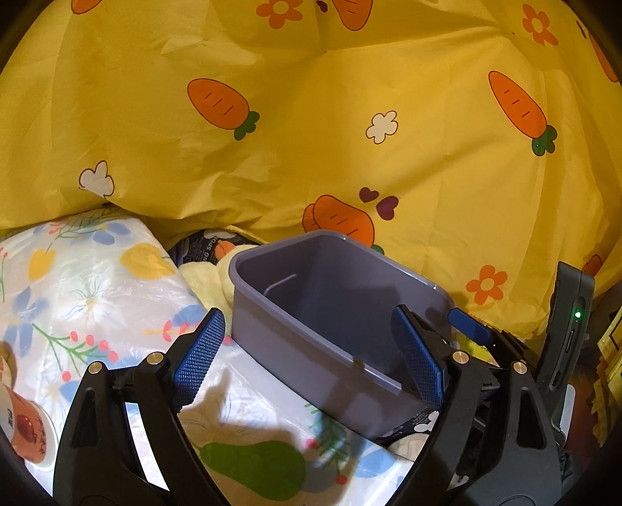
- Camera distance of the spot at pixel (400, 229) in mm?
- 431 millimetres
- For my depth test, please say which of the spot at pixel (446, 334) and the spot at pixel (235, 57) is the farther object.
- The spot at pixel (235, 57)
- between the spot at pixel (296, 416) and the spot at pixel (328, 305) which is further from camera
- The spot at pixel (328, 305)
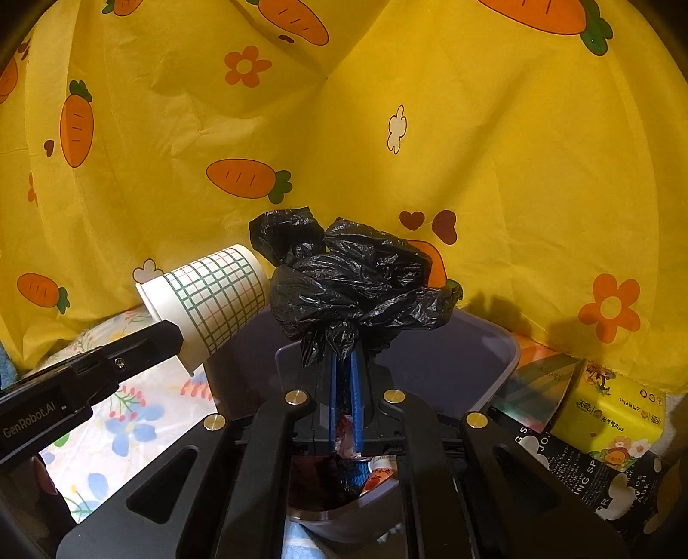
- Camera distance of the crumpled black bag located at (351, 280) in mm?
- 114 millimetres
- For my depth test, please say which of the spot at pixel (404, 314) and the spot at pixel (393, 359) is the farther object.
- The spot at pixel (393, 359)
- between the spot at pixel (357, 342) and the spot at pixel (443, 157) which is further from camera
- The spot at pixel (443, 157)
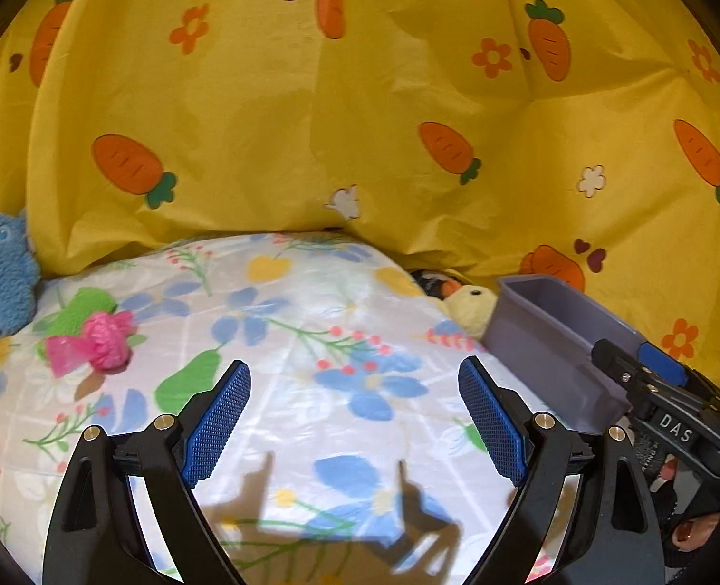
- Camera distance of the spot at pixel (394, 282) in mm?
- 402 millimetres
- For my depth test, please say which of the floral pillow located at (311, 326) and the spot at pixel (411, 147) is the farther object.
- The spot at pixel (411, 147)
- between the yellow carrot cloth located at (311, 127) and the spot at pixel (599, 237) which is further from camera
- The spot at pixel (599, 237)
